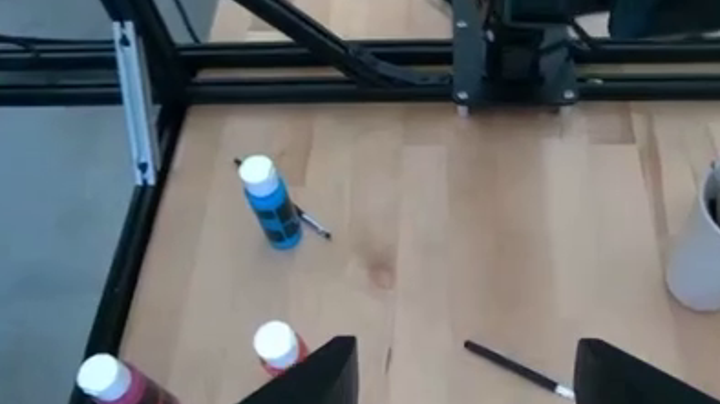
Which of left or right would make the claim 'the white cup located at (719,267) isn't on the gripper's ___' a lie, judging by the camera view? Right
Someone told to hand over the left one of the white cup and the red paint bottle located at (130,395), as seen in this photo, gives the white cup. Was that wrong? Yes
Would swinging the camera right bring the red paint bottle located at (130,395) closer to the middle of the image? No
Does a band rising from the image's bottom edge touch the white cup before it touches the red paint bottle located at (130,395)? No
